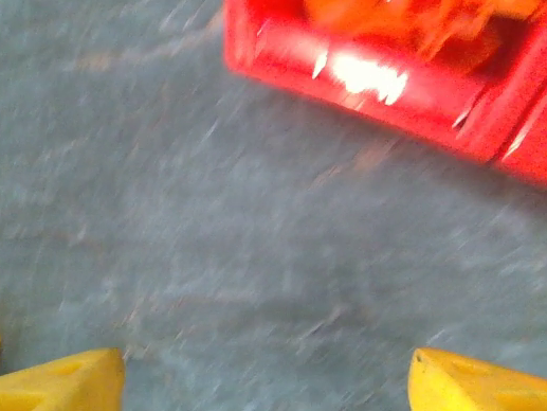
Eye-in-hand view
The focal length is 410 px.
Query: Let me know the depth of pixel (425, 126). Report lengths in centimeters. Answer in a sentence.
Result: Pixel (425, 126) is at a depth of 16.2 centimeters.
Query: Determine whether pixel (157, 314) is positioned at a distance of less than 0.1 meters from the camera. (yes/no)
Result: No
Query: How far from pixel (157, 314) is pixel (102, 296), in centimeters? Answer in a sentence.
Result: The straight-line distance between pixel (102, 296) and pixel (157, 314) is 3.3 centimeters.
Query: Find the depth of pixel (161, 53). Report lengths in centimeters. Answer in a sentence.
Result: The depth of pixel (161, 53) is 22.9 centimeters.
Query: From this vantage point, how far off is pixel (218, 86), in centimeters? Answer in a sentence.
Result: Measured from the camera, pixel (218, 86) is 21.9 centimeters away.
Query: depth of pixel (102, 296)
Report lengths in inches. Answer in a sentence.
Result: Relative to the camera, pixel (102, 296) sits at a depth of 8.4 inches.
